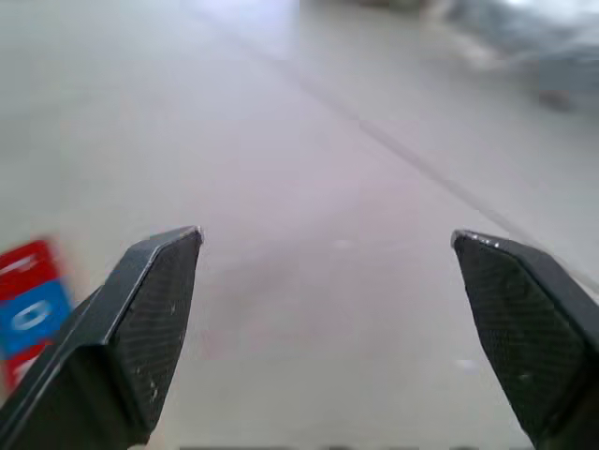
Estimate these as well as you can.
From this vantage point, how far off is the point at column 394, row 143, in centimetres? roughly 29.1cm
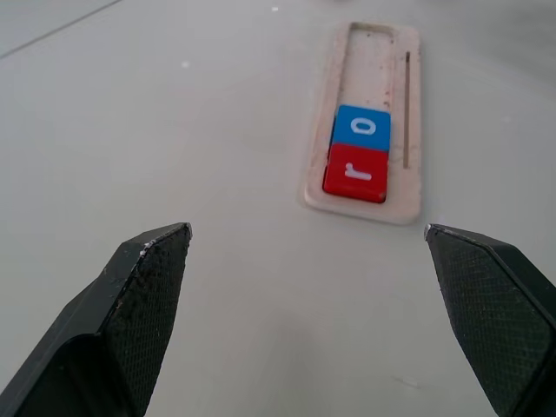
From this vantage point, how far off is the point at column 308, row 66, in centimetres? roughly 22.7cm
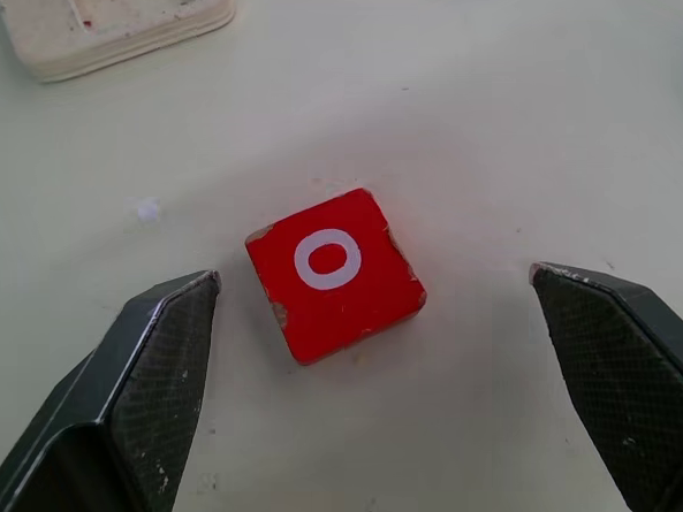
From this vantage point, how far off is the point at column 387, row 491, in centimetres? roughly 9.0cm
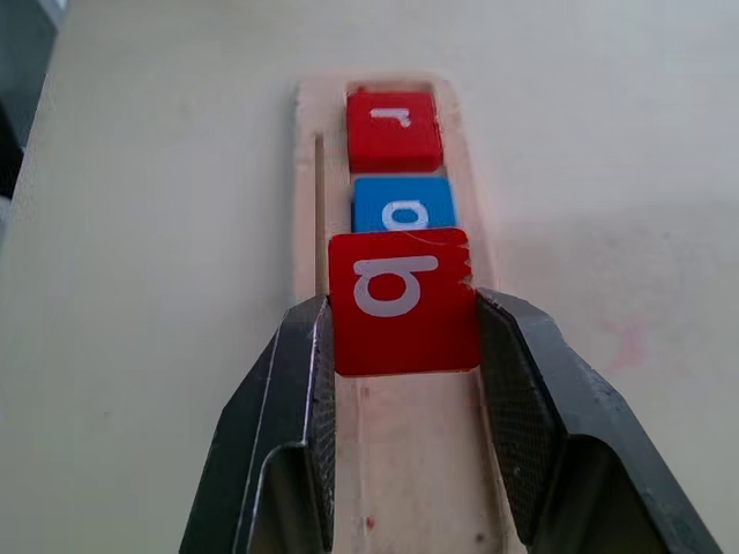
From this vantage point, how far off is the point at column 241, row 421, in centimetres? roughly 6.2cm
